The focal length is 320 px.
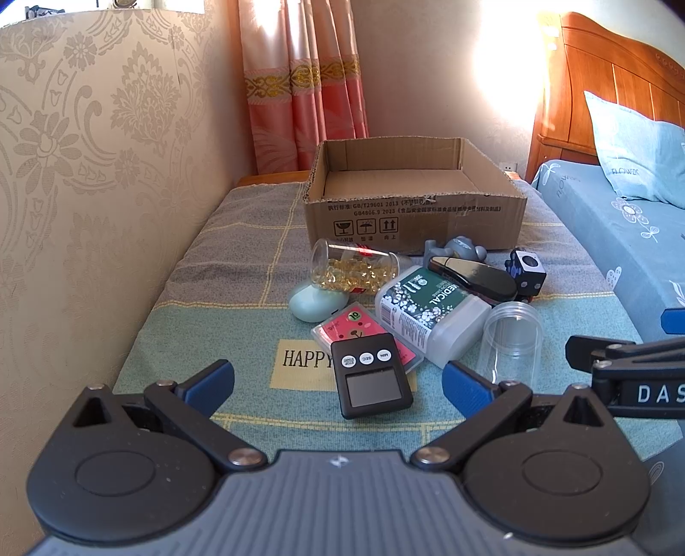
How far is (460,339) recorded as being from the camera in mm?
225

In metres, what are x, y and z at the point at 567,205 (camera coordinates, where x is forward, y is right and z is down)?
(0.782, 0.710, -0.256)

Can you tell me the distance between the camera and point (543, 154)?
2.985 feet

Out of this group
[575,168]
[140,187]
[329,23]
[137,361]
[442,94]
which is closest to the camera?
[137,361]

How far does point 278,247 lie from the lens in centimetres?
39.5

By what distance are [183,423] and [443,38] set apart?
4.206 ft

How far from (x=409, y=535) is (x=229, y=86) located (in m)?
0.69

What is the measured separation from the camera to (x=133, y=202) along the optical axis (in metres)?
0.31

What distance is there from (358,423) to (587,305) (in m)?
0.28

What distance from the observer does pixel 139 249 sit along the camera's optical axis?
327mm

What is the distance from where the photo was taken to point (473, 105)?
3.288ft

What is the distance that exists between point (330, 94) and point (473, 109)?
651 millimetres

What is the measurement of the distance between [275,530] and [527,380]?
257mm

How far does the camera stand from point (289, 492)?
0.162 ft

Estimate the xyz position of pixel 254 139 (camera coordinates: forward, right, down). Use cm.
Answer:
(63.7, -18.8, -33.0)

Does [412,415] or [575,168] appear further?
[575,168]

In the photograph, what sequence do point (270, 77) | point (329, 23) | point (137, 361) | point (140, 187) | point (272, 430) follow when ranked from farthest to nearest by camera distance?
point (329, 23)
point (270, 77)
point (140, 187)
point (137, 361)
point (272, 430)

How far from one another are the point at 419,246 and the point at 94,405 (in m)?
0.34

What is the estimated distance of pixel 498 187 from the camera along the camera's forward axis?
0.38m

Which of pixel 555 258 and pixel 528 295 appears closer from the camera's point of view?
pixel 528 295

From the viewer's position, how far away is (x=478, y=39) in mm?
820

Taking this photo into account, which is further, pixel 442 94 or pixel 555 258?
pixel 442 94

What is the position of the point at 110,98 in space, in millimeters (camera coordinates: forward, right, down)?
(233, -251, -208)
